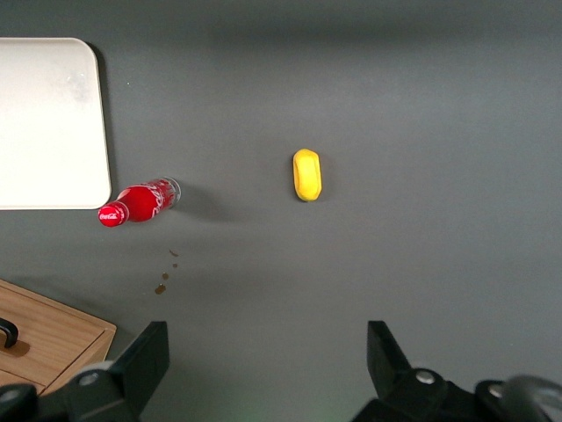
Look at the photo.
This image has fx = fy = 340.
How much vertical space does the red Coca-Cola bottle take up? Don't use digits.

Eighteen centimetres

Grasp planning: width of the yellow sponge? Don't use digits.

Four centimetres

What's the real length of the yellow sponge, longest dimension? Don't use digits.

Eight centimetres

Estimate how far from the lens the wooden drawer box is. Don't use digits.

Fifty-three centimetres

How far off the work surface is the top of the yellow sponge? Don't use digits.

Five centimetres

